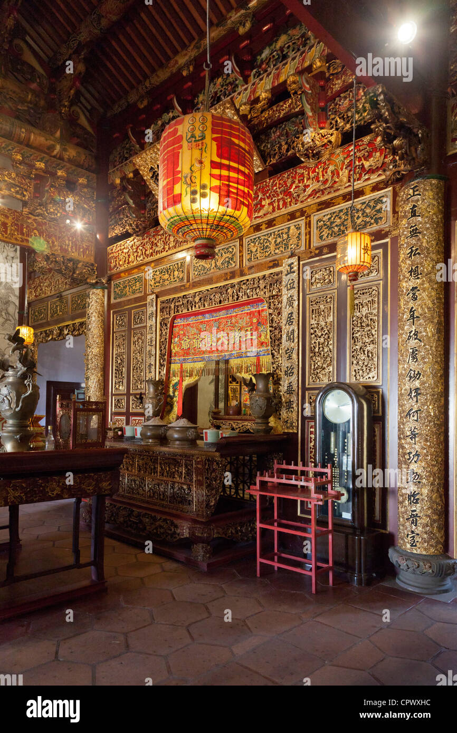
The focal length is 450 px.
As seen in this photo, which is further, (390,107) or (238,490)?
(238,490)

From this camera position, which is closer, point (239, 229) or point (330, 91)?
point (239, 229)

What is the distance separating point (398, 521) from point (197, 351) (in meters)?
2.94

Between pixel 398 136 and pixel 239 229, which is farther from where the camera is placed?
pixel 398 136

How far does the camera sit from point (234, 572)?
3.40 meters

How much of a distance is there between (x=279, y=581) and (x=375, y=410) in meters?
1.50

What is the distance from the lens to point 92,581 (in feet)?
9.71

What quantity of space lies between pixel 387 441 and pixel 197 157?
2522mm

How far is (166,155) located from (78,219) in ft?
14.8

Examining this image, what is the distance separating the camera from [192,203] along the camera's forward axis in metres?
2.30

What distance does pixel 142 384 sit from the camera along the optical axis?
6.22 metres

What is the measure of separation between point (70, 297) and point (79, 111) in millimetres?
2987

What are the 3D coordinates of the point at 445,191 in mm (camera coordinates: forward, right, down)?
(3338, 1612, -1303)

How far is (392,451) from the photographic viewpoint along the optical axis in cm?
352

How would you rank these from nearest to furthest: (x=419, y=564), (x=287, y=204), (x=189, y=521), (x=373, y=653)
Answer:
(x=373, y=653) → (x=419, y=564) → (x=189, y=521) → (x=287, y=204)

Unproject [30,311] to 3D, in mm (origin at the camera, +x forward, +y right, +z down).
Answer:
(8969, -3953, -1090)

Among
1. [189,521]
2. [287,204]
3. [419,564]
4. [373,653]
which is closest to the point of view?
[373,653]

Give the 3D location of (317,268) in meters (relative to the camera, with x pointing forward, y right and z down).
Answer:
(4.20, 0.84, -0.92)

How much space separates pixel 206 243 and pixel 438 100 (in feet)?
7.75

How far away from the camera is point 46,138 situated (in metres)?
5.85

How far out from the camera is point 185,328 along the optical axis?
5609 mm

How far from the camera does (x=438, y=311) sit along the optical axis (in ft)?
10.6

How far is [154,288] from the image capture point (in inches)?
240
